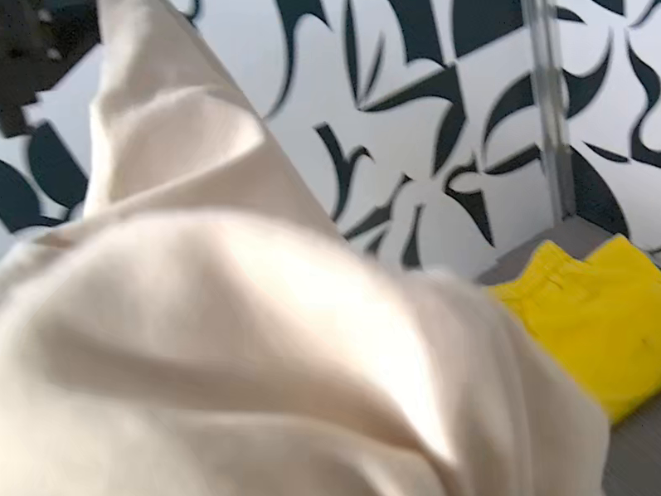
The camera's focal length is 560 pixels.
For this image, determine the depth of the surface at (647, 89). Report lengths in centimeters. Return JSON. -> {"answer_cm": 69.1}
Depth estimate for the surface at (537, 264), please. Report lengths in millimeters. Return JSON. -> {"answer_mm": 764}
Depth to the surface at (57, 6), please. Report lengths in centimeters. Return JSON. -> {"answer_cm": 35.5}
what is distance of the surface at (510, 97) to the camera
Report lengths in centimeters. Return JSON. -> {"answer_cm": 87.2}
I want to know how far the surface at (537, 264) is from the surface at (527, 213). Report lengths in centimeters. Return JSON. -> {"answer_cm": 21.4}
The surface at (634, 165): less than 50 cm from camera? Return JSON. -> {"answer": false}
